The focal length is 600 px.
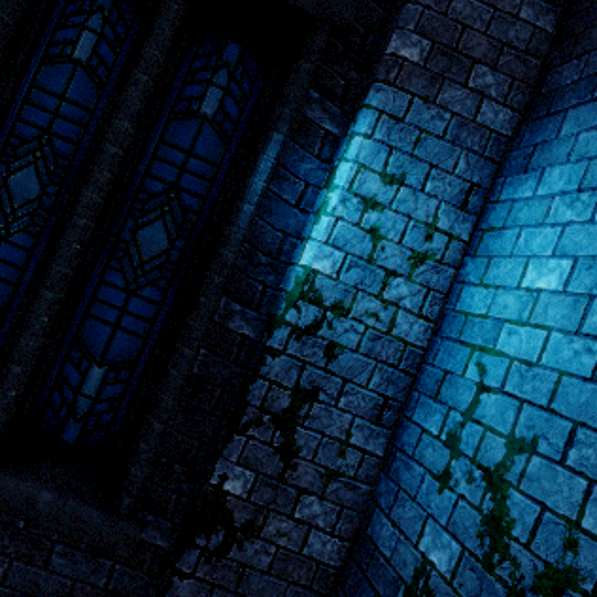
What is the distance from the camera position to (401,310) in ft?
13.4

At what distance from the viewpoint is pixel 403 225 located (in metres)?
4.04

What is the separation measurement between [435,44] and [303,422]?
257 centimetres

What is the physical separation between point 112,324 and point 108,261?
0.45 metres

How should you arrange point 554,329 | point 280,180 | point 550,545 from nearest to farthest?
point 550,545 < point 554,329 < point 280,180

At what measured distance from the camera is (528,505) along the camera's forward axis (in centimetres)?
303

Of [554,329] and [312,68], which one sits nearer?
[554,329]

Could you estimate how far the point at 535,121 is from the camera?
421cm

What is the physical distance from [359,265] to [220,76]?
1.73 meters

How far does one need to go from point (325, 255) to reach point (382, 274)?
388mm

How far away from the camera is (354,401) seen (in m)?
4.04

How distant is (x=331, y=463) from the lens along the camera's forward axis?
4038mm

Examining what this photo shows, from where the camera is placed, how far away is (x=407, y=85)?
13.0ft

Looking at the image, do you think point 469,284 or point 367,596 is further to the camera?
point 469,284

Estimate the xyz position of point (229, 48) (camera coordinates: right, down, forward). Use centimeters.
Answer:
(-52, -186, 429)

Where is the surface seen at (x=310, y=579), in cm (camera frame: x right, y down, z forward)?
(3, 174, 406)

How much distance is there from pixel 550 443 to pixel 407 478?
1161 millimetres

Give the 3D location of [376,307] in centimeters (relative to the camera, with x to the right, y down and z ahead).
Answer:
(46, 3, 403)

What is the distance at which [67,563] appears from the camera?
3.94 metres

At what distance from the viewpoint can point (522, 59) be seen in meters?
4.16

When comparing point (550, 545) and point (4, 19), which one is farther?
point (4, 19)

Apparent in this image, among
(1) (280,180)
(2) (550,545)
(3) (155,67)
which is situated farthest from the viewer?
(1) (280,180)

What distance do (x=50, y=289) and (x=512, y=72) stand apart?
3326mm
